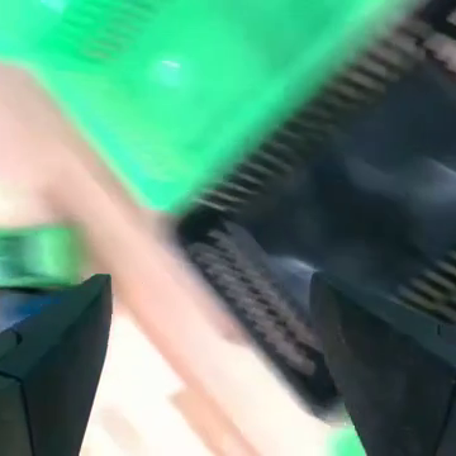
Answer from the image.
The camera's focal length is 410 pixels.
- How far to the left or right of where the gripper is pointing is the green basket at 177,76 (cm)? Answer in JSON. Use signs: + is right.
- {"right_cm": -1.1}
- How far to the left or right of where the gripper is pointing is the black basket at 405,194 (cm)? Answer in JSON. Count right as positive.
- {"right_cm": 10.1}
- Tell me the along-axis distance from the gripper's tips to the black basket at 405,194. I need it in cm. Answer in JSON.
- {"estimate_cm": 9.9}
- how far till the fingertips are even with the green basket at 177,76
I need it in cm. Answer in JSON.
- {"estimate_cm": 15.4}
